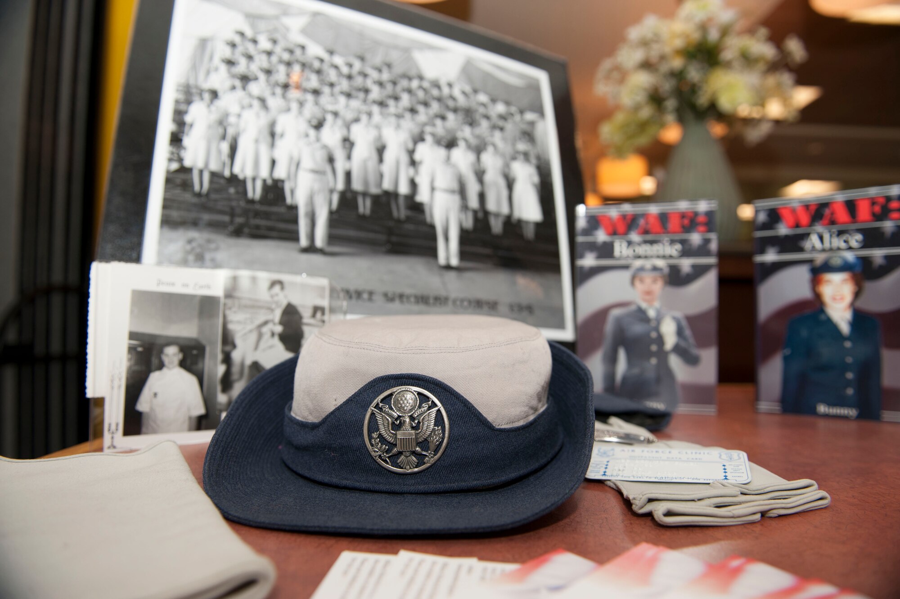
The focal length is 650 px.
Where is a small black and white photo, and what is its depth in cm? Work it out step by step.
Location: (172, 363)
Endpoints: (166, 434), (177, 293)
Apparent span = √((177 - 166)² + (434 - 293)²) = 141 px
Physical span ≈ 10.2 cm
Depth = focal length · physical span / apparent span = 650 · 10.2 / 141 = 47.0 cm
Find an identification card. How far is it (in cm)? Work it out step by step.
Location: (668, 464)
Endpoints: (590, 461), (749, 468)
Apparent span = √((749 - 590)² + (468 - 461)²) = 159 px
Physical span ≈ 10.1 cm
Depth = focal length · physical span / apparent span = 650 · 10.1 / 159 = 41.3 cm
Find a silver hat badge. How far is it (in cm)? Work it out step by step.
Location: (407, 430)
Endpoints: (389, 470), (424, 389)
Apparent span = √((424 - 389)² + (470 - 389)²) = 88 px
Physical span ≈ 4.9 cm
Depth = focal length · physical span / apparent span = 650 · 4.9 / 88 = 36.2 cm
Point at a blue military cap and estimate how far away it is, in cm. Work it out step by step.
Location: (406, 429)
Endpoints: (206, 456), (592, 405)
Apparent span = √((592 - 206)² + (456 - 405)²) = 389 px
Physical span ≈ 22.3 cm
Depth = focal length · physical span / apparent span = 650 · 22.3 / 389 = 37.3 cm
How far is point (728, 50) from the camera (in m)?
0.812
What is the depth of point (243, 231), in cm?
56.5
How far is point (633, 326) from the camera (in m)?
0.625
